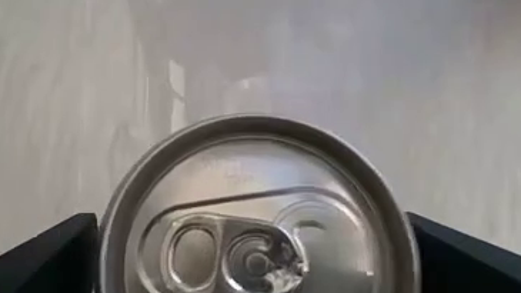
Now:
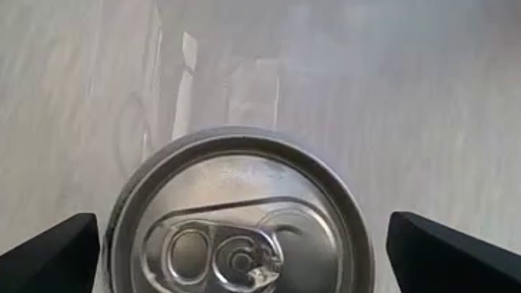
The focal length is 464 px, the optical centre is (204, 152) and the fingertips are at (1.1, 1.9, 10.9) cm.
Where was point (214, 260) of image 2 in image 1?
[224, 262]
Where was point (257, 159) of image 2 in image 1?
[269, 145]
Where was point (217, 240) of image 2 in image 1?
[227, 238]
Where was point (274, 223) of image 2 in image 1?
[294, 218]
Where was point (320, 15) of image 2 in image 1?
[302, 26]
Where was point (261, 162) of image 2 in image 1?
[275, 148]
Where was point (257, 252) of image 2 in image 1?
[275, 251]
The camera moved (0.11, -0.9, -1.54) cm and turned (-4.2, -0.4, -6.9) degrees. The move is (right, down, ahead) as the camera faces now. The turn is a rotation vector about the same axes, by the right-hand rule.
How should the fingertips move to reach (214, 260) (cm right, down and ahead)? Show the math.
In image 1: (224, 262)
Lens distortion: small
Without the rotation = (224, 262) rotated by (4.2, 0.4, 6.9) degrees = (216, 228)
Shift in y = 228 − 260 = -32 px
Pixels from centre = 228 − 152 = 76 px
Depth = (focal length × move down − pixels from centre × move ahead) ÷ shift = (464 × (-0.9) − 76 × (-1.54)) ÷ (-32) = (-417.6 − (-117.04)) ÷ (-32) = -300.56 ÷ (-32) = 9.4 cm
Right of the camera = (x − centre x) × depth ÷ focal length = (214 − 204) × 9.4 ÷ 464 = 0.2 cm
Down from the camera = (y − centre y) × depth ÷ focal length = (260 − 152) × 9.4 ÷ 464 = 2.2 cm
From the fingertips = (right, down, depth) − fingertips = (0.2, 2.2, 9.4) − (1.1, 1.9, 10.9) = (-0.9, 0.3, -1.5) cm
Between the fingers? yes
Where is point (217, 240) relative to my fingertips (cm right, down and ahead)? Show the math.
In image 1: (227, 238)
Lens distortion: small
Without the rotation = (227, 238) rotated by (4.2, 0.4, 6.9) degrees = (222, 206)
Shift in y = 206 − 240 = -34 px
Pixels from centre = 206 − 152 = 54 px
Depth = (focal length × move down − pixels from centre × move ahead) ÷ shift = (464 × (-0.9) − 54 × (-1.54)) ÷ (-34) = (-417.6 − (-83.16)) ÷ (-34) = -334.44 ÷ (-34) = 9.8 cm
Right of the camera = (x − centre x) × depth ÷ focal length = (217 − 204) × 9.8 ÷ 464 = 0.3 cm
Down from the camera = (y − centre y) × depth ÷ focal length = (240 − 152) × 9.8 ÷ 464 = 1.9 cm
From the fingertips = (right, down, depth) − fingertips = (0.3, 1.9, 9.8) − (1.1, 1.9, 10.9) = (-0.8, 0.0, -1.1) cm
Between the fingers? yes
